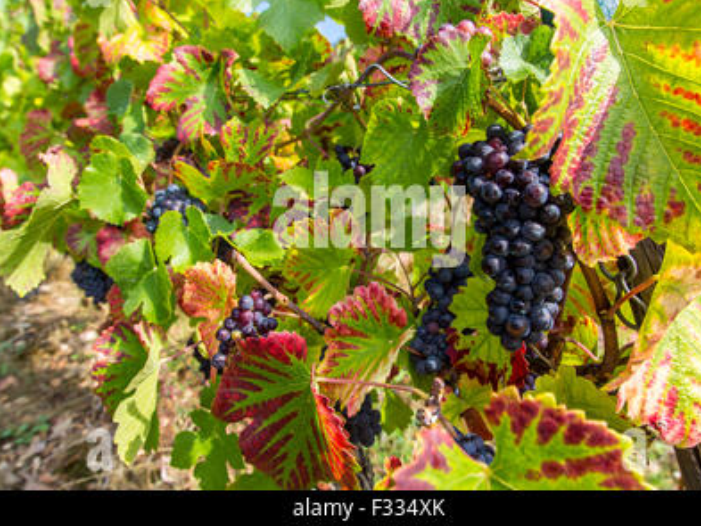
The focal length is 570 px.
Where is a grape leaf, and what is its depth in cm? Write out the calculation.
Pixel: (525, 453)
Endpoints: (395, 471), (628, 448)
Size in pixels = √((628 - 395)² + (471 - 448)²) = 234 px
Physical size ≈ 11.3 cm
Distance = focal length × physical size / size in pixels = 570 × 11.3 / 234 = 27.5 cm
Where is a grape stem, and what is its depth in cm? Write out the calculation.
Pixel: (605, 321)
Endpoints: (580, 261), (610, 373)
Size in pixels = √((610 - 580)² + (373 - 261)²) = 116 px
Physical size ≈ 7.6 cm
Distance = focal length × physical size / size in pixels = 570 × 7.6 / 116 = 37.3 cm
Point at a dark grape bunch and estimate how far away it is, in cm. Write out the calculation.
Pixel: (518, 236)
Endpoints: (496, 125), (539, 346)
Size in pixels = √((539 - 496)² + (346 - 125)²) = 225 px
Physical size ≈ 12.6 cm
Distance = focal length × physical size / size in pixels = 570 × 12.6 / 225 = 31.9 cm
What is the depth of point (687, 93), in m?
0.285
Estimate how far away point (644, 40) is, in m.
0.299
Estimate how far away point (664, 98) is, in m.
0.290
